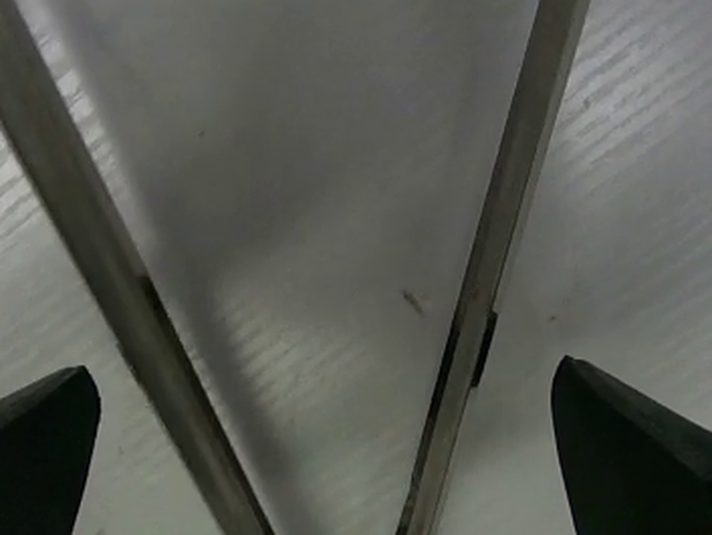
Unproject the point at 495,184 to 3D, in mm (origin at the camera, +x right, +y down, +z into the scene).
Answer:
(25, -15, 147)

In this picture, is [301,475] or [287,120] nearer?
[287,120]

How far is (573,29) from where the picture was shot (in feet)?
0.447

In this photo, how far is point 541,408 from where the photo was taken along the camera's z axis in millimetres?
166

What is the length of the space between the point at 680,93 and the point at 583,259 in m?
0.034

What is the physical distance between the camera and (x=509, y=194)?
14.7 cm

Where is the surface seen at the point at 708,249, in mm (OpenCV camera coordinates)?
(68, -3, 153)

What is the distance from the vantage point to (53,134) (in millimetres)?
141

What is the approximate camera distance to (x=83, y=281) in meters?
0.152

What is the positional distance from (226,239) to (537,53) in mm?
65

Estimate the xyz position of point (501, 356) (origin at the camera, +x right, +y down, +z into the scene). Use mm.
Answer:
(29, 18, 161)

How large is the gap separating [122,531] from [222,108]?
0.098 m

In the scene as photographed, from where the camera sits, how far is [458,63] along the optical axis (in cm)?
13.8

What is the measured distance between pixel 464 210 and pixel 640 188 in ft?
0.107

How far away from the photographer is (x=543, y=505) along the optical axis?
6.94 inches

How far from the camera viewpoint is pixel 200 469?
169 mm

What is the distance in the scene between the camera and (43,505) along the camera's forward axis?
0.406ft

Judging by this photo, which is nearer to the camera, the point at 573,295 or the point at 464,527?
the point at 573,295

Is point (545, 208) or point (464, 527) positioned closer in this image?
point (545, 208)

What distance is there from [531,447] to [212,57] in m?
0.102

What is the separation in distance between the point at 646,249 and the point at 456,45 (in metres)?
0.054
